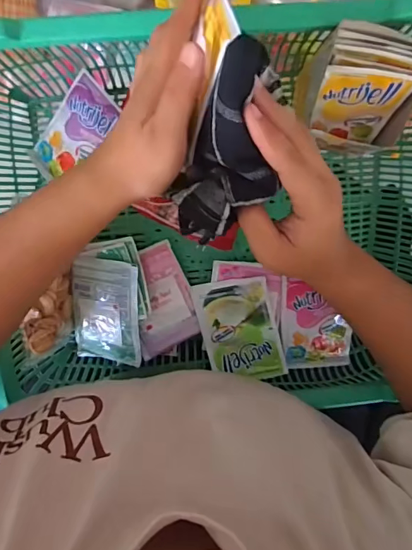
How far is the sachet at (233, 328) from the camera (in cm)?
44.5
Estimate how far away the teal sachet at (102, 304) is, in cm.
44.7
